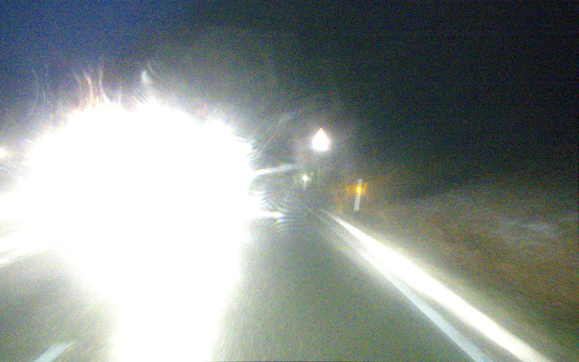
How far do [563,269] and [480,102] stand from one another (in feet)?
131

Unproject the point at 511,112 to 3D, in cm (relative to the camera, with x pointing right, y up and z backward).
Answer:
(675, 193, -3115)

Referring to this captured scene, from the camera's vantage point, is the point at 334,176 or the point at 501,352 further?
the point at 334,176

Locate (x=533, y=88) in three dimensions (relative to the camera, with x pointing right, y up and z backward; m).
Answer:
(7.29, 2.63, -30.65)

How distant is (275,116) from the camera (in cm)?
5318

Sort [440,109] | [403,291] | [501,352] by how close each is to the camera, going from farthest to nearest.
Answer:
[440,109] > [403,291] > [501,352]

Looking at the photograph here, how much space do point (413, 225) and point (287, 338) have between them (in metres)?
14.0

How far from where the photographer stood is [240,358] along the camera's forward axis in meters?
8.46

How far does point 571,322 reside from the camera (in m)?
9.52

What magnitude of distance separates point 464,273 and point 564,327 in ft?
14.0

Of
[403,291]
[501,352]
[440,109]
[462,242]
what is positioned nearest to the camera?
[501,352]

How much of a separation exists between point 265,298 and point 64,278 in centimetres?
352

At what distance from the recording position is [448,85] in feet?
165

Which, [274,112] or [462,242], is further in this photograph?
[274,112]

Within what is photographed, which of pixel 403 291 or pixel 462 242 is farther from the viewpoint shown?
pixel 462 242

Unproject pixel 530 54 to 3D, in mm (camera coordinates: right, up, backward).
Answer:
(6024, 3013, -25581)

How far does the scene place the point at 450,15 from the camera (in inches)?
1148

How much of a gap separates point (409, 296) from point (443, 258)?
291 cm

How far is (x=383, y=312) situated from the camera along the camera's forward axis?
10881 mm

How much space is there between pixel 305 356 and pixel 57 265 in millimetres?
8230

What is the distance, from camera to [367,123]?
53.1m

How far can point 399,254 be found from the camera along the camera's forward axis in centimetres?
1679

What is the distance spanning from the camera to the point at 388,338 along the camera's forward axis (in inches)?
370
